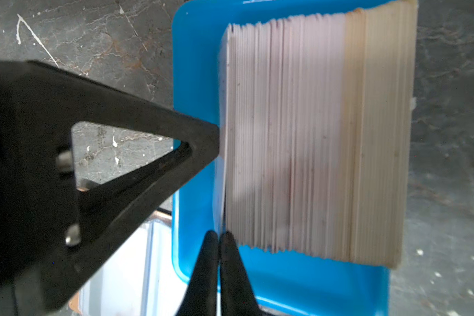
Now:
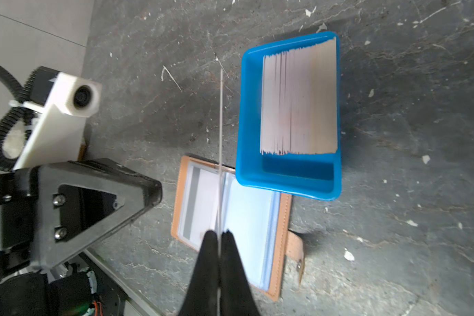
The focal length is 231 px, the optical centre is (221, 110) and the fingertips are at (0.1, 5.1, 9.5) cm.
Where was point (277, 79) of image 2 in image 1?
[263, 84]
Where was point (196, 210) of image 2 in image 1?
[107, 281]
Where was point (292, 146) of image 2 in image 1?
[293, 243]
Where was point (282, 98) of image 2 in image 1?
[275, 131]
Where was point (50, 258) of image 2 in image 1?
out of view
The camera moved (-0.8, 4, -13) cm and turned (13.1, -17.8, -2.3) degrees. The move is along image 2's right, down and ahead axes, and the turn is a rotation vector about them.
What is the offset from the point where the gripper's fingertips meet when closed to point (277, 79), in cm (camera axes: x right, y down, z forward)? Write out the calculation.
Match in image 1: (263, 84)
Lens distortion: small
With the camera's turn undone = (263, 84) rotated by (-13.1, 17.8, 2.3) degrees = (345, 141)
Shift in x = 345 - 277 = 68 px
Pixels from centre = 345 - 221 = 124 px
Depth = (focal length · move right - pixels from centre · move ahead) / shift = (231 · (-0.8) - 124 · (-13)) / 68 = (-184.8 - (-1612)) / 68 = 1427.2 / 68 = 21.0 cm
Right of the camera ≈ 5.1 cm
Down from the camera ≈ -2.6 cm
From the fingertips = (right, down, depth) - fingertips = (5.1, -2.6, 21.0) - (0.1, 5.1, 9.5) = (5.0, -7.7, 11.5) cm
Would the fingertips close on that exact spot? no
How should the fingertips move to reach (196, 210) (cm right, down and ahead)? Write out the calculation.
Match in image 1: (107, 281)
Lens distortion: small
With the camera's turn undone = (107, 281) rotated by (-13.1, 17.8, 2.3) degrees = (164, 349)
Shift in y = 349 - 210 = 139 px
Pixels from centre = 349 - 110 = 239 px
Depth = (focal length · move down - pixels from centre · move ahead) / shift = (231 · 4 - 239 · (-13)) / 139 = (924 - (-3107)) / 139 = 4031 / 139 = 29.0 cm
Right of the camera ≈ -3.1 cm
Down from the camera ≈ 11.7 cm
From the fingertips = (right, down, depth) - fingertips = (-3.1, 11.7, 29.0) - (0.1, 5.1, 9.5) = (-3.2, 6.6, 19.5) cm
Would the fingertips close on that exact spot? no
